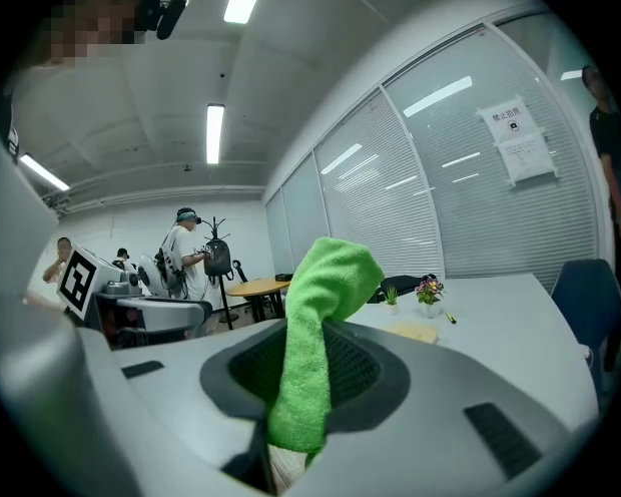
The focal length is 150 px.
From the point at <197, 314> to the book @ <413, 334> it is 0.5 meters.
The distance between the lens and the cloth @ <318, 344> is 0.1 meters.
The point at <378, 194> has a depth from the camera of 1.2 meters.
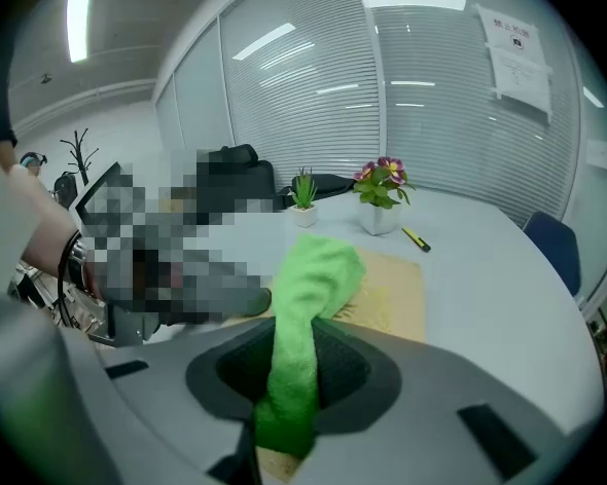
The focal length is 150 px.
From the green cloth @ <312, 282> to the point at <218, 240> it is 0.3 meters.
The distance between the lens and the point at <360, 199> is 0.3 meters.
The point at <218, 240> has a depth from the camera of 0.3 meters.
